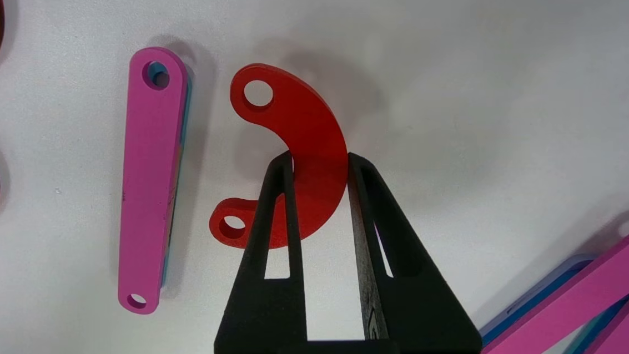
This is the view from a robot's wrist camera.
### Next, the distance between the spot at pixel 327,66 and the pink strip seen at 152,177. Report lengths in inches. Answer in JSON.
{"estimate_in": 3.1}

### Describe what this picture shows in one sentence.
A black two-fingered gripper is positioned around a red curved piece with a hole at each end, with pink and blue straight strips lying nearby on a pale surface.

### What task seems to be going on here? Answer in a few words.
Grasping a red curved piece

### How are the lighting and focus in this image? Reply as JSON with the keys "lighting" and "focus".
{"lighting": "moderate, with soft shadows", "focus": "mostly sharp"}

